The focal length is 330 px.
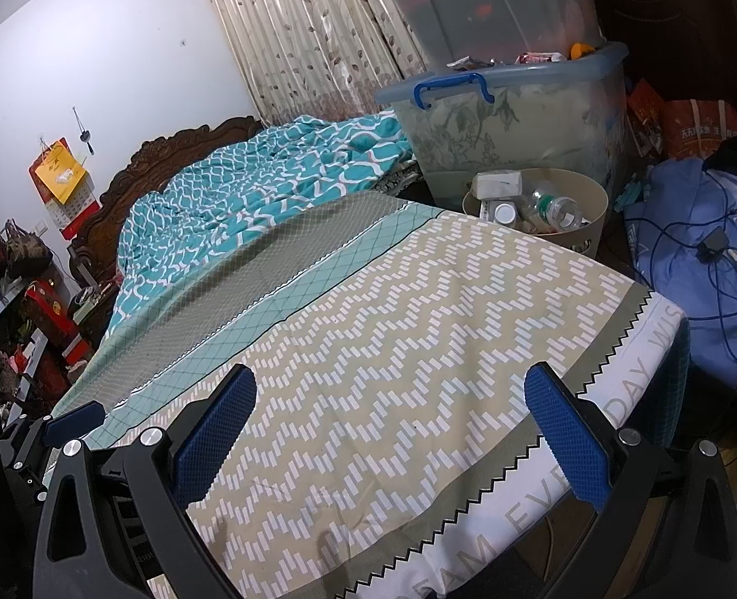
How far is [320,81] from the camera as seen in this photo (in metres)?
1.560

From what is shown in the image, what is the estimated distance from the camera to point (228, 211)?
3.705 feet

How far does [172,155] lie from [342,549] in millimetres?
2561

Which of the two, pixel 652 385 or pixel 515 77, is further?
pixel 515 77

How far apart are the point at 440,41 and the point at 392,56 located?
90.5 cm

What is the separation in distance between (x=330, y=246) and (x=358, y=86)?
55.19 inches

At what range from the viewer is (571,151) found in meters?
0.409

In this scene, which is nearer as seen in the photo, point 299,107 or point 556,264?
point 556,264

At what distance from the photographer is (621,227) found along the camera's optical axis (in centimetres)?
55.0

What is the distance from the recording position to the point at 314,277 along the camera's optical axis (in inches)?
17.70

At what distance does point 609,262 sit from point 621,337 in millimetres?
428

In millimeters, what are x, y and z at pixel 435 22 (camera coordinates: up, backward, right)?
(517, -442, 116)

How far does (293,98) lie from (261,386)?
212.0 cm

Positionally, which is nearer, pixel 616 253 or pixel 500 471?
pixel 500 471

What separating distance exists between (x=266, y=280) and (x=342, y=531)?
1.352ft

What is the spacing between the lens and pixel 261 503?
0.688 ft

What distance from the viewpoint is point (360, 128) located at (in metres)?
0.947

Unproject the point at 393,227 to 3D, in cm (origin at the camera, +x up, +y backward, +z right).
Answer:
(10.4, -46.8, 3.6)

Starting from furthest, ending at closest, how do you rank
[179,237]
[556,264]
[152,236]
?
[152,236] → [179,237] → [556,264]

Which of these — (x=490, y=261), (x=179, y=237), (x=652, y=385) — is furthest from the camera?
(x=179, y=237)

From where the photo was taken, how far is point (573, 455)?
0.068 meters

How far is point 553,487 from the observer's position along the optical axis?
0.481ft

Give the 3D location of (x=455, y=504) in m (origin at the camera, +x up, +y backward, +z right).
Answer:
(-0.124, -0.165, 0.050)
